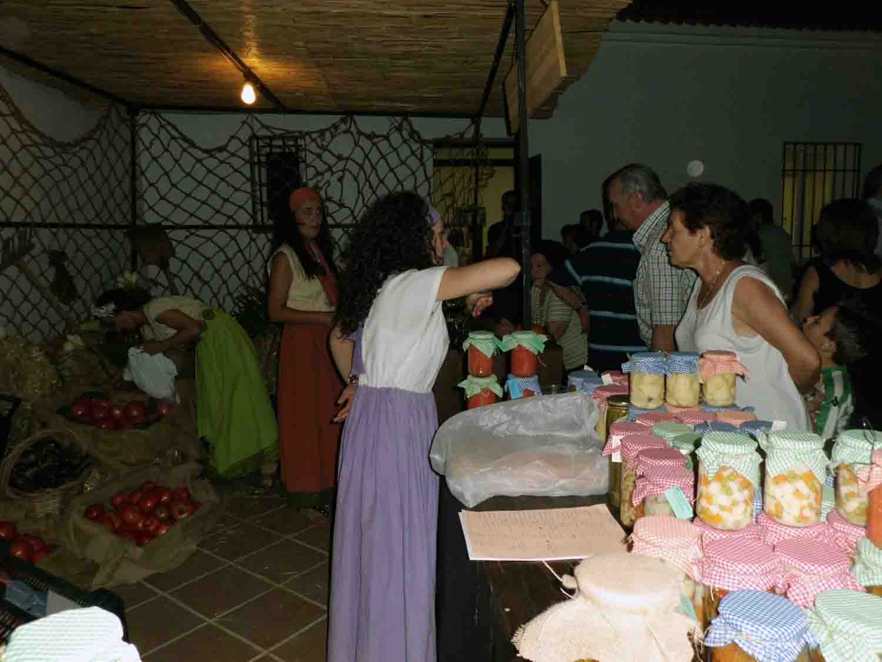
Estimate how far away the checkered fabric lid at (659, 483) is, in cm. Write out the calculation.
Opposite edges: (635, 486), (694, 483)
Real size ≈ 10.2 cm
Size in pixels = √((694 − 635)² + (486 − 483)²) = 59 px
Focal length ≈ 660 px
Depth = focal length × real size ÷ size in pixels = 660 × 10.2 ÷ 59 = 114.1 cm
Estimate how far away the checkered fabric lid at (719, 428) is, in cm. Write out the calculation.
Opposite edges: (695, 430), (738, 427)
Real size ≈ 9.7 cm
Size in pixels = √((738 − 695)² + (430 − 427)²) = 43 px
Depth = focal length × real size ÷ size in pixels = 660 × 9.7 ÷ 43 = 148.9 cm
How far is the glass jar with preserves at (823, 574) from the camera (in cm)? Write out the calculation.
Opposite edges: (783, 582), (850, 559)
Real size ≈ 9.1 cm
Size in pixels = √((850 − 783)² + (582 − 559)²) = 71 px
Depth = focal length × real size ÷ size in pixels = 660 × 9.1 ÷ 71 = 84.6 cm
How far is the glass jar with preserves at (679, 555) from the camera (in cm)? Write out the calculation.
Opposite edges: (630, 533), (702, 607)
Real size ≈ 14.9 cm
Size in pixels = √((702 − 630)² + (607 − 533)²) = 103 px
Depth = focal length × real size ÷ size in pixels = 660 × 14.9 ÷ 103 = 95.5 cm
